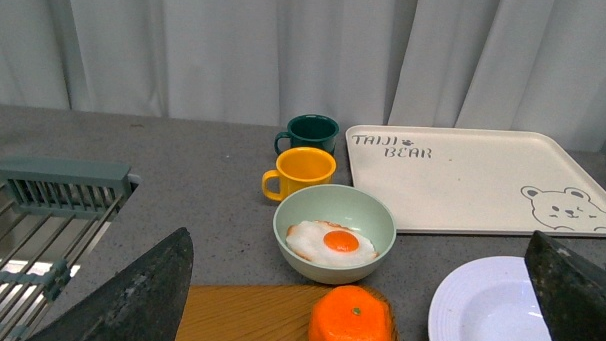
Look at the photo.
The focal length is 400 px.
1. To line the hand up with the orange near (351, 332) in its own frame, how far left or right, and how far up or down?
In the end effector's frame, pointing the fingers straight at the orange near (351, 332) calls for a shift of 15 millimeters to the right and 202 millimeters down.
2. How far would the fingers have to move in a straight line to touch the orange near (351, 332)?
241 millimeters from the fingertips.
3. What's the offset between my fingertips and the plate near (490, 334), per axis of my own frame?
Head 158 millimeters to the right, 269 millimeters down and 178 millimeters forward.
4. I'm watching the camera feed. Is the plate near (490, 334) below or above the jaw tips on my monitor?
The plate near (490, 334) appears below the jaw tips in the frame.
